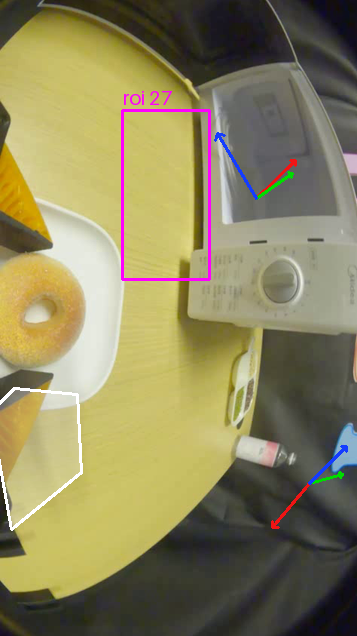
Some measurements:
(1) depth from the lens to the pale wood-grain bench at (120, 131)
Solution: 197 millimetres
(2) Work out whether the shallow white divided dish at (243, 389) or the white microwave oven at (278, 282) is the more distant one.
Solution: The shallow white divided dish
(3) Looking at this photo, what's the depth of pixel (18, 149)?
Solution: 110 millimetres
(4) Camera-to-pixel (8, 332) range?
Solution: 99 millimetres
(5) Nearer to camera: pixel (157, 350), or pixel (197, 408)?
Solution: Pixel (157, 350)
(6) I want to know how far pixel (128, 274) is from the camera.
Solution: 222 millimetres
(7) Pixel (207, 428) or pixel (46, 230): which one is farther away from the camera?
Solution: Pixel (207, 428)
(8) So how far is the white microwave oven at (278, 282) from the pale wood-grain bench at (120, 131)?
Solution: 242 millimetres
